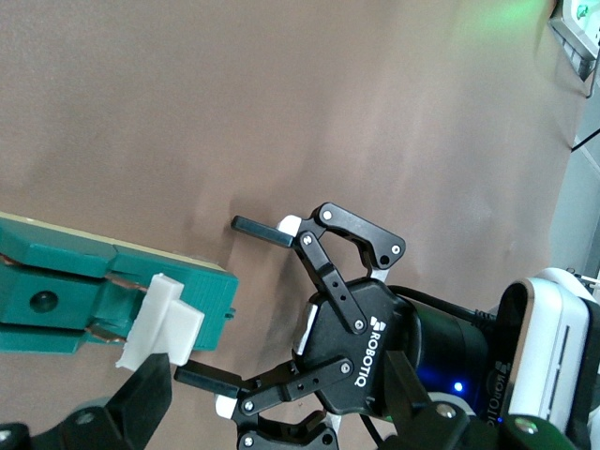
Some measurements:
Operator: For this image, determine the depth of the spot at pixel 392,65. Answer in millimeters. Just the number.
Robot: 288
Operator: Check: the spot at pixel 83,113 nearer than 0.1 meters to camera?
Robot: no
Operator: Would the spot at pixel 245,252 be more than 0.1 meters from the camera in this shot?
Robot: yes
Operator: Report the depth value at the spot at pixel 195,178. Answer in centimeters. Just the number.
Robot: 20.6
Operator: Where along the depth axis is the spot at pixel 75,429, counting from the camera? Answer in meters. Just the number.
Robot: 0.098
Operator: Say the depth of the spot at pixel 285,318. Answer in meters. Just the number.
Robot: 0.264
